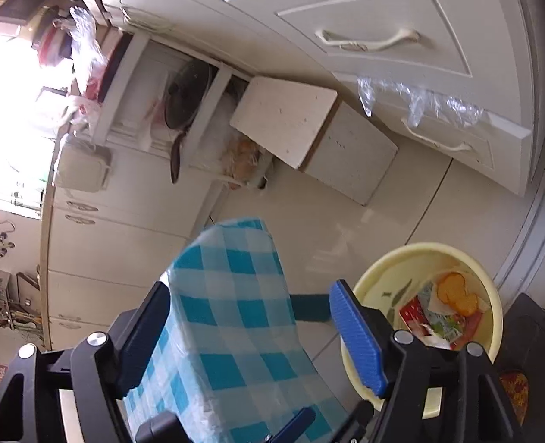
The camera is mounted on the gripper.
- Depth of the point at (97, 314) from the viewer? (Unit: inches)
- The point at (97, 314) sits about 45.8 in away.
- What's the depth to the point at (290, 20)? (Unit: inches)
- Roughly 9.9 in.
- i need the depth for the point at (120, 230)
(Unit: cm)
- It's roughly 101.2 cm from the lens.
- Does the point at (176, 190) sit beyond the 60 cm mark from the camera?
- yes
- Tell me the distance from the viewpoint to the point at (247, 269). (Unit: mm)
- It's about 512 mm away.
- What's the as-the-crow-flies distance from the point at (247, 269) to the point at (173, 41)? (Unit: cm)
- The distance is about 63.3 cm.
